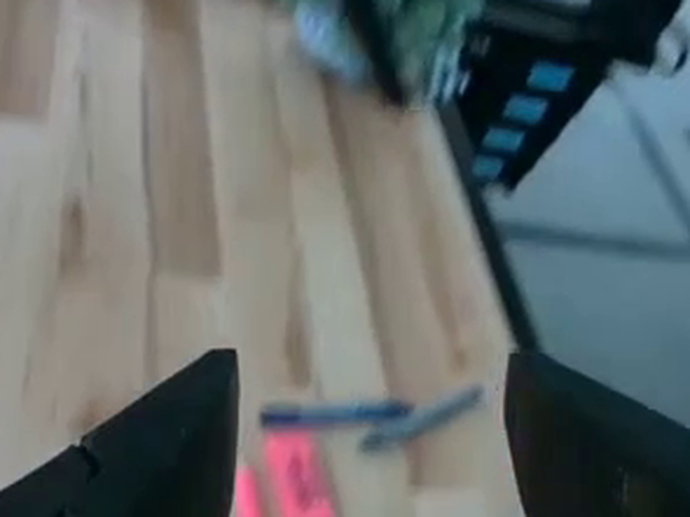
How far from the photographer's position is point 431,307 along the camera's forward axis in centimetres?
47.2

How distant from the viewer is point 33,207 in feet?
1.34

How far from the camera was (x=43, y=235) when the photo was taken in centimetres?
39.9

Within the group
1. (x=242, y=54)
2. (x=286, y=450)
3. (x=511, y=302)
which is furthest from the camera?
(x=242, y=54)

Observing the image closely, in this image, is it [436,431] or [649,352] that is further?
[649,352]

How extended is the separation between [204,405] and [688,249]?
2.39m

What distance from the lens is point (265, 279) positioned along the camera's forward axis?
0.44 m

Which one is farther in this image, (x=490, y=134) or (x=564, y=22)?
(x=490, y=134)

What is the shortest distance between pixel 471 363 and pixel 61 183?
0.26m

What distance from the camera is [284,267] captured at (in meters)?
0.45

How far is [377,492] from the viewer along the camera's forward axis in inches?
15.03

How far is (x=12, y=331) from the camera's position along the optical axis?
14.16 inches

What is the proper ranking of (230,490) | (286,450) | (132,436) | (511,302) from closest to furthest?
(132,436) < (230,490) < (286,450) < (511,302)

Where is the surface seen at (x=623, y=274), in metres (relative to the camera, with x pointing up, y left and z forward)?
(-0.044, -0.742, 2.053)

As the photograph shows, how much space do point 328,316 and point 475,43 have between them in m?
0.39

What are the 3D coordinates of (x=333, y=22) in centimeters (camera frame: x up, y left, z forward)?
(16.2, 0.8, 52.0)

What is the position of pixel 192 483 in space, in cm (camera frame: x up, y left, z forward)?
(-2.3, 1.6, 7.7)

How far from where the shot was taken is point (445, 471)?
0.41 metres

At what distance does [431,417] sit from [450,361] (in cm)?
4.5

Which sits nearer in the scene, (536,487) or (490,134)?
(536,487)

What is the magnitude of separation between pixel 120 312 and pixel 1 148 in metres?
0.13

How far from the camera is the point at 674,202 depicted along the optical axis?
2377mm

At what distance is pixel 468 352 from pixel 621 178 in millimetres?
2051
